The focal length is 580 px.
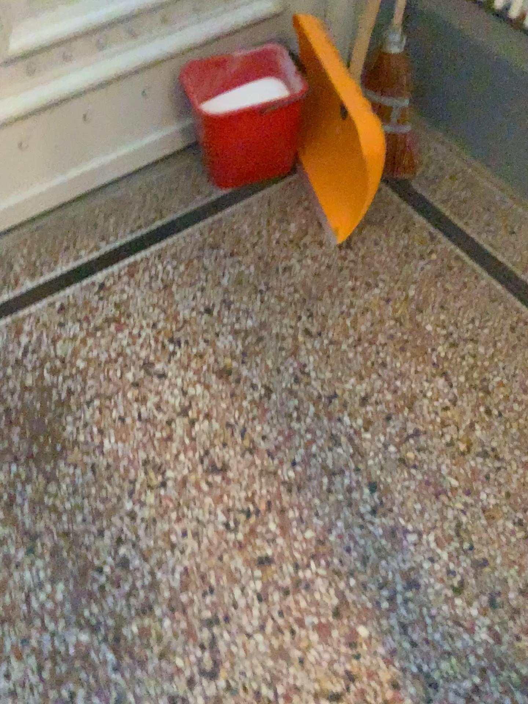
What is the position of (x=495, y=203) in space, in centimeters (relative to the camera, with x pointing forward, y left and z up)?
(161, -64, 39)

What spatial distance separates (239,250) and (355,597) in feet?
2.91

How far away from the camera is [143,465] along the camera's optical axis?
124cm

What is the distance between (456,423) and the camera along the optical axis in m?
1.27

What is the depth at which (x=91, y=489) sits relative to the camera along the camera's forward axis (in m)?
1.21

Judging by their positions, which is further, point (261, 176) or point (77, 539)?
point (261, 176)

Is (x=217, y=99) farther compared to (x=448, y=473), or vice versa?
(x=217, y=99)

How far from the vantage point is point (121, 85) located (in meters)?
1.48

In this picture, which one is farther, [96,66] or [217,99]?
[217,99]

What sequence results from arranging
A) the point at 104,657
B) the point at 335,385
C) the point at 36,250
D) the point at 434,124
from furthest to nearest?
the point at 434,124 > the point at 36,250 > the point at 335,385 > the point at 104,657

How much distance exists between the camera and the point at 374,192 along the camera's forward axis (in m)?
1.65

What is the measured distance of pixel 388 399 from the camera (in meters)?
1.30

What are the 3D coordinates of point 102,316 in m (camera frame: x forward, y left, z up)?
(1.44, 0.40, 0.07)

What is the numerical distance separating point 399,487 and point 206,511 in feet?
1.30

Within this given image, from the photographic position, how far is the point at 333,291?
4.82ft

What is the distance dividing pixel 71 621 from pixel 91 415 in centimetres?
42

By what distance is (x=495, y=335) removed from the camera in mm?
1385

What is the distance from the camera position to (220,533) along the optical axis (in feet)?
3.78

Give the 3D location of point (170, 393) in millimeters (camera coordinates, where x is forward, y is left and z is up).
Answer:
(1325, 210, -110)

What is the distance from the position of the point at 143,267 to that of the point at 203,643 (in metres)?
0.90

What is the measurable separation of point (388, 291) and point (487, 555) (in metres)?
0.65

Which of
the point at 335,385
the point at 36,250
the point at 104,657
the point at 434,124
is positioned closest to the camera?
the point at 104,657

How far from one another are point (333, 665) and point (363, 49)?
1.33 m
